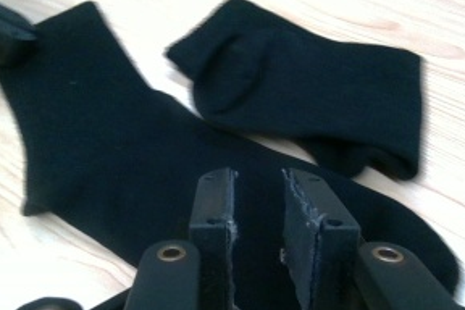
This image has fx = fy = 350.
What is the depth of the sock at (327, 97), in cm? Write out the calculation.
Real size ≈ 14.1 cm
Edges: (172, 48), (420, 126)
Size in pixels = √((420 - 172)² + (126 - 48)²) = 260 px
Depth = focal length × real size / size in pixels = 350 × 14.1 / 260 = 19.0 cm
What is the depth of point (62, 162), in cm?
17.5
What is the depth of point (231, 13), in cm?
21.5
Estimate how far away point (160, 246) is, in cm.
7.4
